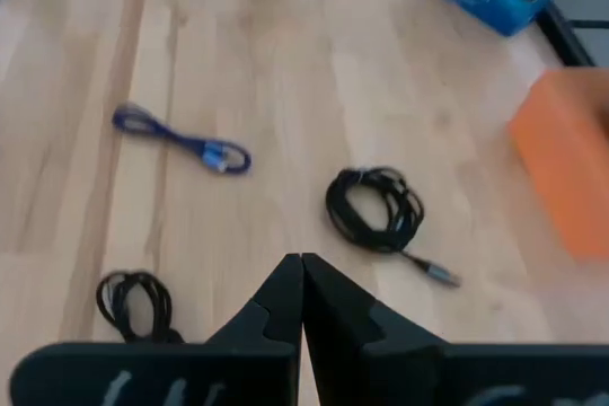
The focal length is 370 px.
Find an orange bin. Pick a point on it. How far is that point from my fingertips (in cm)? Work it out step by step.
Where the fingertips would meet: at (299, 267), depth ≈ 10.9 cm
Orange bin: at (566, 124), depth ≈ 32.4 cm
Forward = object depth − fingertip depth = 32.4 − 10.9 = 21.5 cm
Right of the fingertips ≈ 26.1 cm
Down from the fingertips ≈ -9.0 cm
Distance = √(forward² + right² + down²) = √(21.5² + 26.1² + (-9.0)²) = 35.0 cm
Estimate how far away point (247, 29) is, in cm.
45.8
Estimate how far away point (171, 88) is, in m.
0.404
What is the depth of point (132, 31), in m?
0.445
